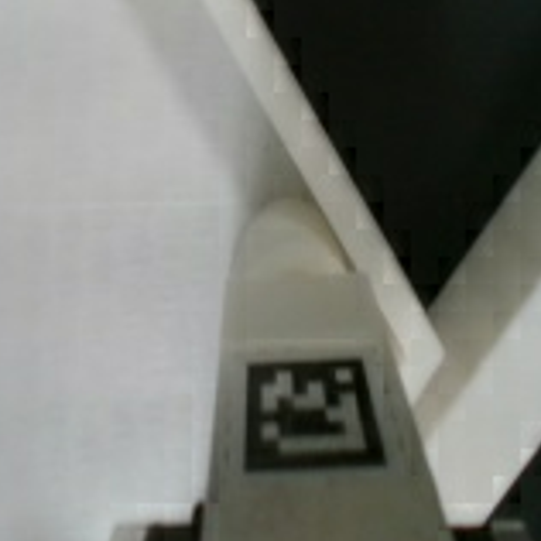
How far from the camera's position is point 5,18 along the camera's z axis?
0.450 ft

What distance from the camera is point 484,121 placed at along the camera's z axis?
14.6 cm

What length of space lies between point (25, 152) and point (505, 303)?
123mm

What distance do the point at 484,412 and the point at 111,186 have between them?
0.100 meters

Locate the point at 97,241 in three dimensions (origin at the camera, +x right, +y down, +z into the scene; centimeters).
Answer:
(-4.7, -0.4, 14.8)

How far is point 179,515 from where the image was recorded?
163 millimetres

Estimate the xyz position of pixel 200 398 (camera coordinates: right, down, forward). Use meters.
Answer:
(-0.020, 0.021, 0.156)

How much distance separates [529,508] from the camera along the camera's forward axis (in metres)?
0.167

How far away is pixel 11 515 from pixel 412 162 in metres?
0.129

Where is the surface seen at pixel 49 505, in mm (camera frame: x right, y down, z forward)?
(-65, 39, 161)

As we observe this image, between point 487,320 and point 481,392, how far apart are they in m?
0.011

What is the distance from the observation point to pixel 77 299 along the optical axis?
15.0 cm

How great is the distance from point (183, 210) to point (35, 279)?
4.2cm

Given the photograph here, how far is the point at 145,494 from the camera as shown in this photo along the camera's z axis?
16.1 cm

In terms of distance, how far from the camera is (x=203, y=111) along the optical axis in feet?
0.466

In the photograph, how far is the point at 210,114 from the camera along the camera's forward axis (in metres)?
0.142

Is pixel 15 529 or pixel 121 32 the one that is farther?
pixel 15 529

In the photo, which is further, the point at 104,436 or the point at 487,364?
the point at 104,436

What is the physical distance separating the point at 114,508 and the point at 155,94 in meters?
0.071

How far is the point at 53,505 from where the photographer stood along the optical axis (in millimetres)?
161
